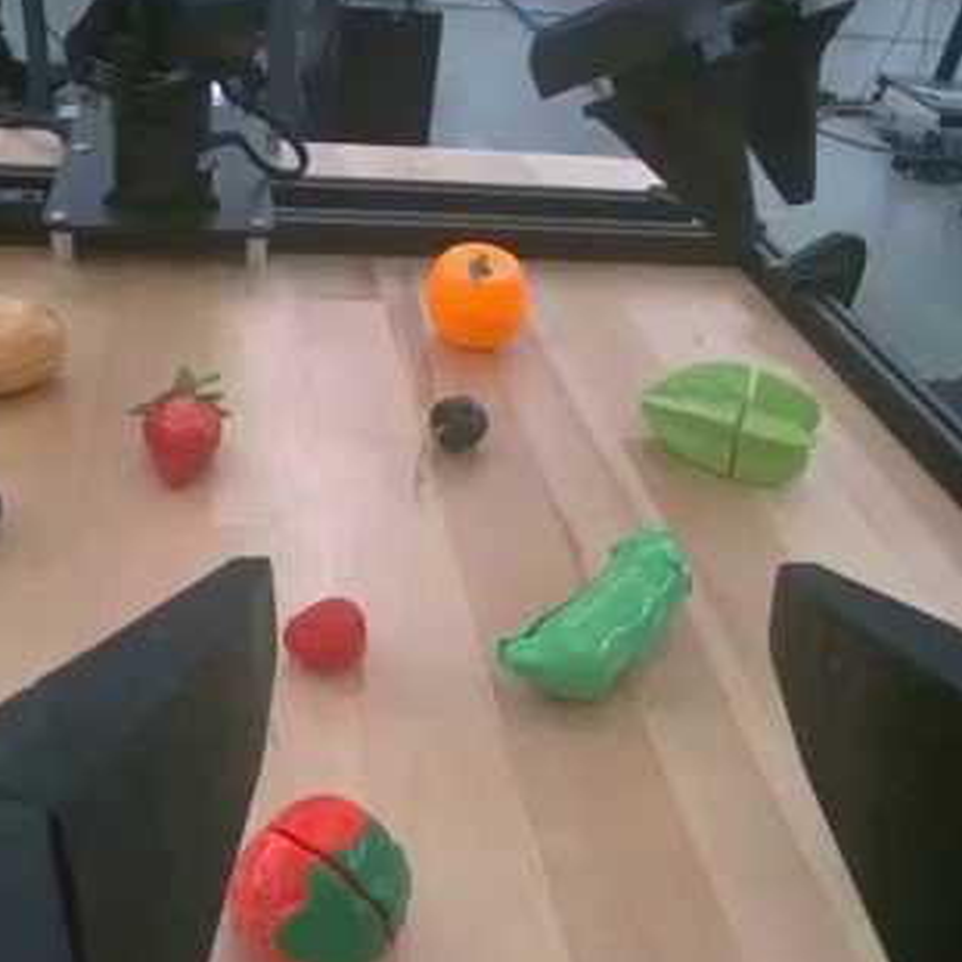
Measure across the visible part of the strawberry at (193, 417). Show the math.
Real size ≈ 3.7 cm
Endpoints: (153, 455), (219, 394)
Apparent size = √((219 − 153)² + (455 − 394)²) = 90 px
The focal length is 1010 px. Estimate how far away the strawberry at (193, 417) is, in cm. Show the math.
Depth = focal length × real size ÷ apparent size = 1010 × 3.7 ÷ 90 = 41.5 cm
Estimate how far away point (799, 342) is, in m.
0.574
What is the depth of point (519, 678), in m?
0.345
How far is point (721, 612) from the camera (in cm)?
38.3
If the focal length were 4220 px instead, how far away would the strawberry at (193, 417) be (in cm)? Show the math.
Depth = focal length × real size ÷ apparent size = 4220 × 3.7 ÷ 90 = 173.5 cm
